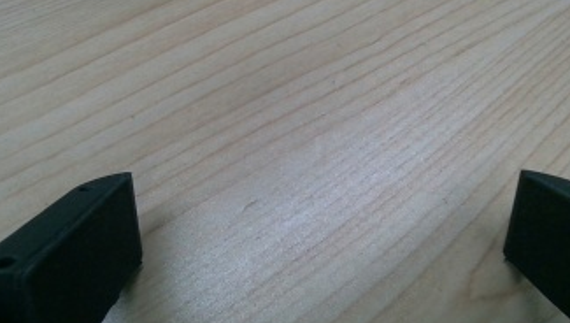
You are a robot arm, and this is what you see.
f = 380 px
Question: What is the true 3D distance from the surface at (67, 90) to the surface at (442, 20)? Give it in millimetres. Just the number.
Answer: 153

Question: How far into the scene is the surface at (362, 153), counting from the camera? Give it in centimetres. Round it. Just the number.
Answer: 13

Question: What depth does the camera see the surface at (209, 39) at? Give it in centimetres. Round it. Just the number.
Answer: 15

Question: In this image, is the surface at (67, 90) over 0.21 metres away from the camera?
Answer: nope

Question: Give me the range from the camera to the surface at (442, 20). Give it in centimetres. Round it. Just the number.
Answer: 16

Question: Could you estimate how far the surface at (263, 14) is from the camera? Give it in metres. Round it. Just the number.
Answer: 0.16

